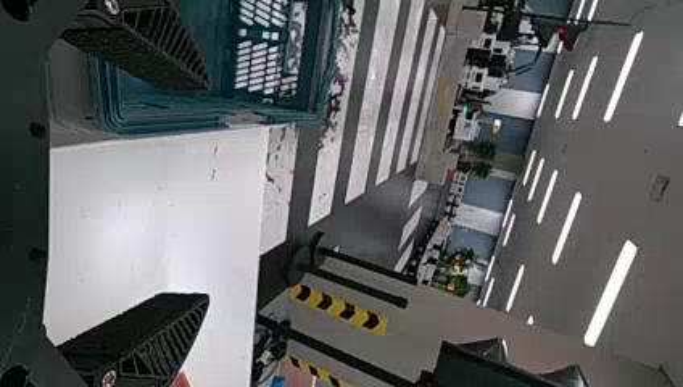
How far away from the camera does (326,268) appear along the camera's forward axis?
10.643ft

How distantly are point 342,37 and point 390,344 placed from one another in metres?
2.211

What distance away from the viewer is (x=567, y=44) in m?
5.271

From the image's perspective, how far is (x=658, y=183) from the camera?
322.5 cm

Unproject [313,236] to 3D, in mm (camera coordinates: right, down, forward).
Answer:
(-236, 369, 2910)

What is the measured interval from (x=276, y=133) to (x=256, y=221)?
140.7 cm

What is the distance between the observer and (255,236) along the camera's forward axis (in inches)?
27.17

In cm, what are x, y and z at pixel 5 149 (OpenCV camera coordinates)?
(-11.5, -1.5, 11.9)

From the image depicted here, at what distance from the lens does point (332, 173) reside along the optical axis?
2936 millimetres

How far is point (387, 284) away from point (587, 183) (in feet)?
13.711

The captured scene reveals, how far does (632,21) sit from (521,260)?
17.116ft

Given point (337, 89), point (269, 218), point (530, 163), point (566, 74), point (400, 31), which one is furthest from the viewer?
point (530, 163)

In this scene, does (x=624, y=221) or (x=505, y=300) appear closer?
(x=624, y=221)

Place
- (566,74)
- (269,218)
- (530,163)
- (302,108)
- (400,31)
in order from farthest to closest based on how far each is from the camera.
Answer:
1. (530,163)
2. (566,74)
3. (400,31)
4. (269,218)
5. (302,108)

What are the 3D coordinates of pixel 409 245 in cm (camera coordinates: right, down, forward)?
(163.7, 129.7, 839.1)

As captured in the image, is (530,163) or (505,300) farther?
(530,163)

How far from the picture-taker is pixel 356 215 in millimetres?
3892

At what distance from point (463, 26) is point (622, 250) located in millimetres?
4148

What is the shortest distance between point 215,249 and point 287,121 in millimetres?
303

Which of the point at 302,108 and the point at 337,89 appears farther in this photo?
the point at 337,89

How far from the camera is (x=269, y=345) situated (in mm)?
2583

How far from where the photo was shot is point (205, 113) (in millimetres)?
292

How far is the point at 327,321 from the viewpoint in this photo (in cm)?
268.8
